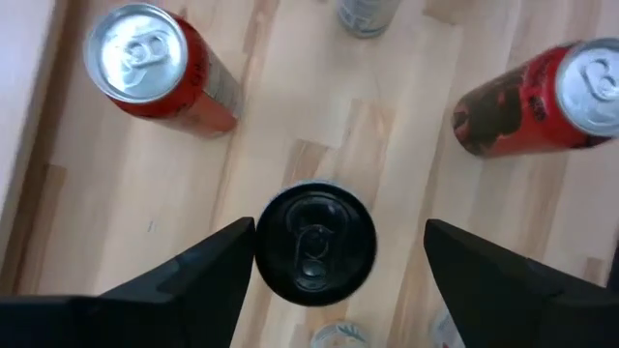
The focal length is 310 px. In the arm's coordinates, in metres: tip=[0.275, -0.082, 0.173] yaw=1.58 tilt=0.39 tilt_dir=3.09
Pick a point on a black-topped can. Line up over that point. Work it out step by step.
Black-topped can: at (315, 241)
Going straight down, the gripper lands at: (336, 226)
Error right in the picture ≈ -0.008 m
Error up in the picture ≈ -0.006 m
Picture right, in the arm's axes = (cos(yaw), sin(yaw)) = (cos(1.58), sin(1.58)) = (-0.009, 1.000)
Picture up, in the arm's axes = (-sin(yaw), cos(yaw)) = (-1.000, -0.009)
Move = error right * picture right + error up * picture up = -0.008 * (-0.009, 1.000) + (-0.006) * (-1.000, -0.009) = (0.006, -0.008) m
Target = tip + move = (0.275, -0.082) + (0.006, -0.008) = (0.281, -0.090) m
Distance to move = sqrt(0.006^2 + (-0.008)^2) = 0.010 m
Lined up before moving (within 0.02 m)? 0.010 < 0.02, so yes
